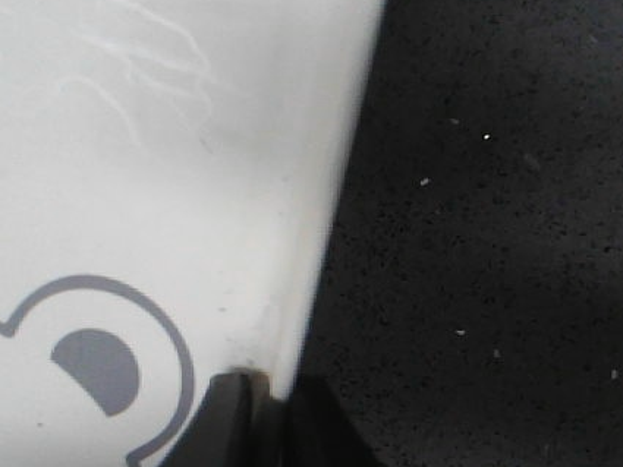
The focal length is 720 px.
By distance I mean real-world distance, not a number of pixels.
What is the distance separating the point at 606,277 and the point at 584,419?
0.05m

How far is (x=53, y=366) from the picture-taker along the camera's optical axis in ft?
0.39

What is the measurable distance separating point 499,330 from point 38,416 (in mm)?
173

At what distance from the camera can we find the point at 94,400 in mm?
118

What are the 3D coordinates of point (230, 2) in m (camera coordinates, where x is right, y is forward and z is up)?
(-0.013, 0.114, 0.036)

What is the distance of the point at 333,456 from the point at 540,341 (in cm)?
17.9

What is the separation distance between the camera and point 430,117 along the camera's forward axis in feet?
0.85

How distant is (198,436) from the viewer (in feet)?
0.30

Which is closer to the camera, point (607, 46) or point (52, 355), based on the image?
point (52, 355)

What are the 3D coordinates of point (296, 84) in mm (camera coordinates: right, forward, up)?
(-2, 117, 24)

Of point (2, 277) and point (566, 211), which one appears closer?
point (2, 277)

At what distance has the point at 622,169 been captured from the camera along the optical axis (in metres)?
0.25

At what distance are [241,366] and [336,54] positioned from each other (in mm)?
55

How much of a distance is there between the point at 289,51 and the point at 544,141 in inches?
6.37

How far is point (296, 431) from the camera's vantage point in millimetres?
95

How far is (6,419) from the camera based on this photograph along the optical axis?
0.12 metres

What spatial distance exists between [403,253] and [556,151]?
62mm

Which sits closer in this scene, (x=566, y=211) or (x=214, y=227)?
(x=214, y=227)

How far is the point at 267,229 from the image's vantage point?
115 millimetres

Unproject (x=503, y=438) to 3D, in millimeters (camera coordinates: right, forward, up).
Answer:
(65, 252, -70)

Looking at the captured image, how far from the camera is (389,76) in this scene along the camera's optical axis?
260 mm
